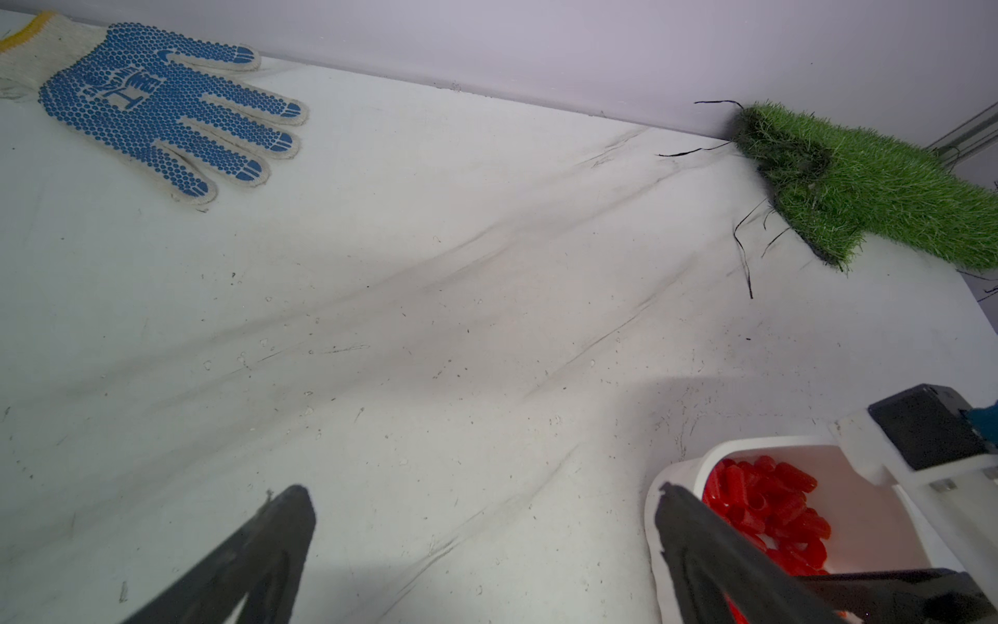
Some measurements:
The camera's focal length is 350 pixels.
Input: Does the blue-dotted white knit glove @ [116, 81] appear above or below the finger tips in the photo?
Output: Above.
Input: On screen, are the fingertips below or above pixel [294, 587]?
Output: Above.
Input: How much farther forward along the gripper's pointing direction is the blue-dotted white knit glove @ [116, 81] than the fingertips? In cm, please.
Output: 26.9 cm.
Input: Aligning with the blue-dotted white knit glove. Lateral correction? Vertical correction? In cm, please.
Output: Left: 30.4 cm and up: 11.3 cm.
